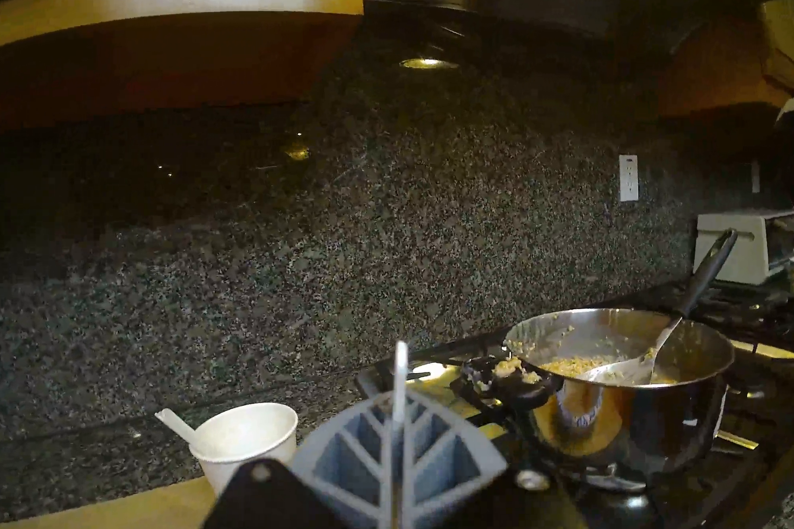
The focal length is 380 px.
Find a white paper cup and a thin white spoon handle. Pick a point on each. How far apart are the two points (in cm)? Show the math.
White paper cup: at (248, 432), depth ≈ 33.8 cm
Thin white spoon handle: at (166, 416), depth ≈ 27.6 cm
Offset in the image plane ≈ 5.2 cm
Depth offset = 33.8 − 27.6 = 6.2 cm
Distance = √(offset in the image plane² + depth offset²) = √(5.2² + 6.2²) = 8.1 cm
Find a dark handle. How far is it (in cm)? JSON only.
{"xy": [720, 249], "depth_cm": 36.9}
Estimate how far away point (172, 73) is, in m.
0.40
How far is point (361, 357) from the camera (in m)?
0.69
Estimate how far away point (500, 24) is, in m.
0.66
